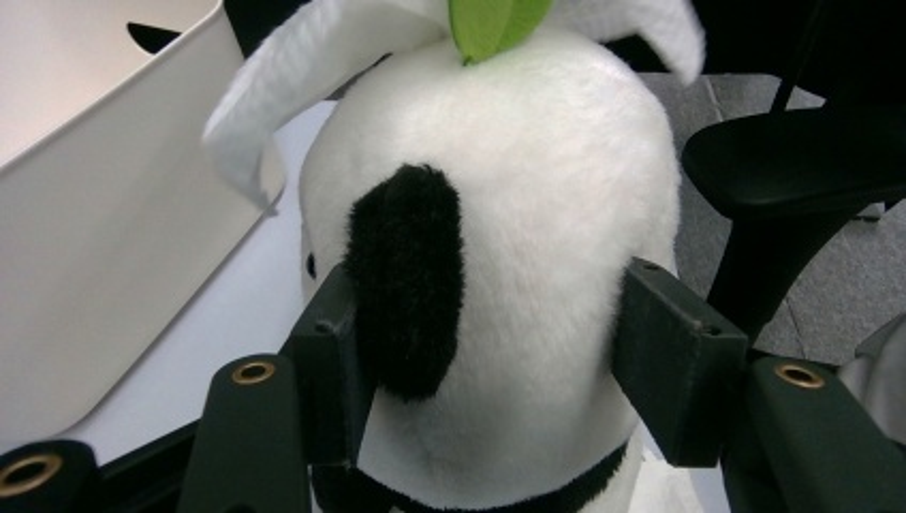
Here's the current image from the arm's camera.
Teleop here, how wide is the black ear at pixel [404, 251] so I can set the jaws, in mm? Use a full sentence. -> The estimated width of the black ear at pixel [404, 251] is 20 mm.
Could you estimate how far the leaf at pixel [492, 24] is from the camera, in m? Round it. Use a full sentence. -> The range from the camera to the leaf at pixel [492, 24] is 0.09 m.
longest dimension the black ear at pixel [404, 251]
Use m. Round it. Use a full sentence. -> Judging from the image, the black ear at pixel [404, 251] is about 0.04 m long.
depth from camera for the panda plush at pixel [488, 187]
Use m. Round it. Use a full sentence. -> From the viewpoint of this photo, the panda plush at pixel [488, 187] is 0.09 m away.
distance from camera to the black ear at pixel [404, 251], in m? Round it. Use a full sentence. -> The black ear at pixel [404, 251] sits 0.08 m from the camera.
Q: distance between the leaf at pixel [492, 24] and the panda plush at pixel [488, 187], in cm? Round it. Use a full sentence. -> Between the leaf at pixel [492, 24] and the panda plush at pixel [488, 187], the distance is 3 cm.
